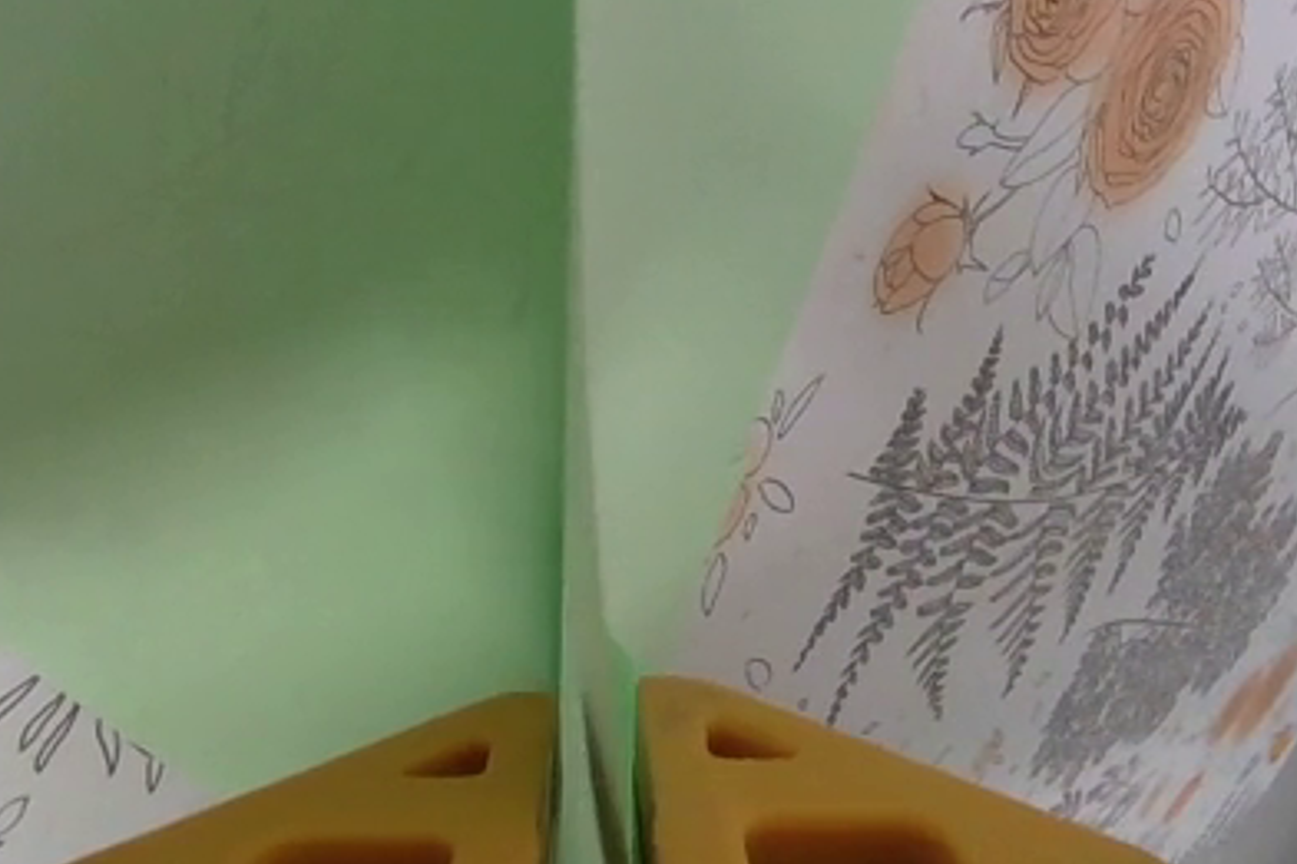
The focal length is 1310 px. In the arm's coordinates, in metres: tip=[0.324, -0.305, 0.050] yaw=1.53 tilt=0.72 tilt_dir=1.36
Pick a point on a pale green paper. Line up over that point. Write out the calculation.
Pale green paper: pixel (243, 461)
Spot straight below the gripper: (323, 486)
Gap right in the picture ~ -0.006 m
Gap up in the picture ~ 0.007 m
Picture right, in the arm's axes = (cos(yaw), sin(yaw)) = (cos(1.53), sin(1.53)) = (0.041, 0.999)
Picture up, in the arm's axes = (-sin(yaw), cos(yaw)) = (-0.999, 0.041)
Move = gap right * picture right + gap up * picture up = -0.006 * (0.041, 0.999) + 0.007 * (-0.999, 0.041) = (-0.007, -0.006) m
New position = tip + move = (0.324, -0.305) + (-0.007, -0.006) = (0.317, -0.311) m
Length of the move = sqrt((-0.007)**2 + (-0.006)**2) = 0.009 m
Already lined up (within 0.02 m)? 0.009 < 0.02, so yes
